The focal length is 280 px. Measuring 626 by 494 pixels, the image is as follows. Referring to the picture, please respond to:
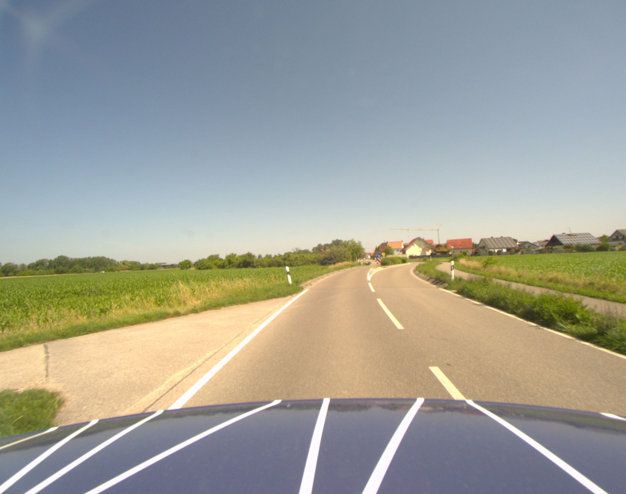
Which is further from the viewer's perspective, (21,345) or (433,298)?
(433,298)

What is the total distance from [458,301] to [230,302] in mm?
7849

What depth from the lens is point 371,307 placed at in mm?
8453

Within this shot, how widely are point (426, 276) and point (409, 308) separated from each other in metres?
10.1

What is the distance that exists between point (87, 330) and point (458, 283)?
43.4 feet

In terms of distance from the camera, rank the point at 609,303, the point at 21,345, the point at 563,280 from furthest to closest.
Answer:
the point at 563,280, the point at 609,303, the point at 21,345

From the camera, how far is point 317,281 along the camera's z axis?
61.1 ft

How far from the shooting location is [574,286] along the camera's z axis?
36.1ft

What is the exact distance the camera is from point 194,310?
870cm

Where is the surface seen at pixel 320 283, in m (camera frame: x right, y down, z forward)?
(0.56, 2.38, 17.89)

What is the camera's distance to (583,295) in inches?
367

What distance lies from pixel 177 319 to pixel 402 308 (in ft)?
20.8

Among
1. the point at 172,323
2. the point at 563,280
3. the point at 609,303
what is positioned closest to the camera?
the point at 172,323

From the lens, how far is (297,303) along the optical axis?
1010 cm

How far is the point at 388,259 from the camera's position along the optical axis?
38768mm

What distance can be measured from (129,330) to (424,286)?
40.3ft

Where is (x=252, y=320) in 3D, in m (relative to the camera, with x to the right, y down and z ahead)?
(-1.60, 1.99, 7.51)

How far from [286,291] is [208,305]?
13.0ft

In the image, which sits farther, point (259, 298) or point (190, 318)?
point (259, 298)

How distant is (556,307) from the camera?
18.9 ft

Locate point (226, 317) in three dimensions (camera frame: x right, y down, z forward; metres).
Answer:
(-2.43, 2.01, 7.91)

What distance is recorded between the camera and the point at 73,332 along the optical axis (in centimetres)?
615
